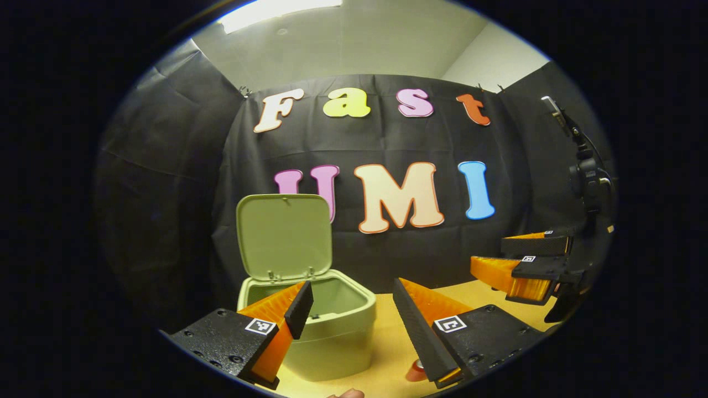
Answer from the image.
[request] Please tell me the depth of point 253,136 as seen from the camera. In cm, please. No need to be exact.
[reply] approx. 73 cm
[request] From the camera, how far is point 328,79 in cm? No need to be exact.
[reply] approx. 77 cm
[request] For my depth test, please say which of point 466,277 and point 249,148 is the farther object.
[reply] point 249,148
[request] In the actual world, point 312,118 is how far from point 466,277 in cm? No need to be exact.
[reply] approx. 110 cm
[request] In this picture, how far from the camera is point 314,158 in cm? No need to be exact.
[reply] approx. 70 cm
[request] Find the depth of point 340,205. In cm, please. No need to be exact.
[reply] approx. 68 cm
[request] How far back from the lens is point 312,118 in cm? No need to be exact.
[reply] approx. 73 cm
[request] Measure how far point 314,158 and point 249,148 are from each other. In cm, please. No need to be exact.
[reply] approx. 36 cm
